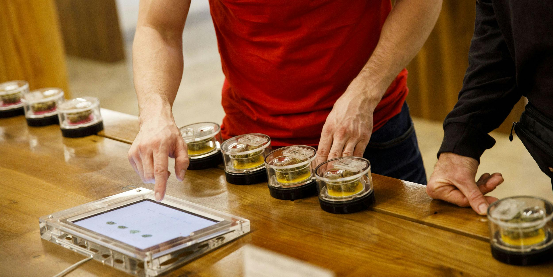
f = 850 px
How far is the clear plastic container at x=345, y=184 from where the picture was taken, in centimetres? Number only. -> 123.6
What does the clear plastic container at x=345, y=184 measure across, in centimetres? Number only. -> 8.1
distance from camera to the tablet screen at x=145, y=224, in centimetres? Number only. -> 123.4
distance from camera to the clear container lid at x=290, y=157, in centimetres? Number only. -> 132.8
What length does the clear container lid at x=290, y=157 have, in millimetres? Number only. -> 79
